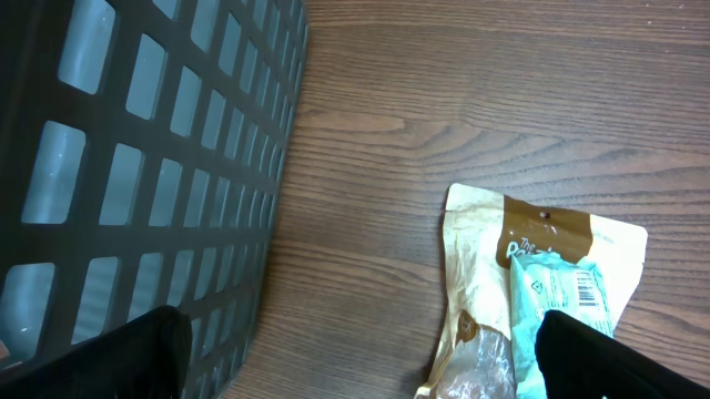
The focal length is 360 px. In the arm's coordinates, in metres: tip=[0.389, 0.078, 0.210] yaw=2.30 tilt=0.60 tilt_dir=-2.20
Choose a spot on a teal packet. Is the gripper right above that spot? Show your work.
Teal packet: pixel (556, 284)
Going straight down, the gripper lands at: (390, 271)
Gap right in the picture ≈ 0.116 m
Gap up in the picture ≈ -0.004 m
Picture right, in the arm's axes = (cos(yaw), sin(yaw)) = (cos(2.30), sin(2.30)) = (-0.666, 0.746)
Picture up, in the arm's axes = (-sin(yaw), cos(yaw)) = (-0.746, -0.666)
Move = gap right × picture right + gap up × picture up = 0.116 × (-0.666, 0.746) + (-0.004) × (-0.746, -0.666) = (-0.074, 0.089) m
Goal = tip + move = (0.389, 0.078) + (-0.074, 0.089) = (0.315, 0.167) m
Length of the move = √((-0.074)² + 0.089²) = 0.116 m
Lined up (within 0.02 m)? 0.116 ≥ 0.02, so no
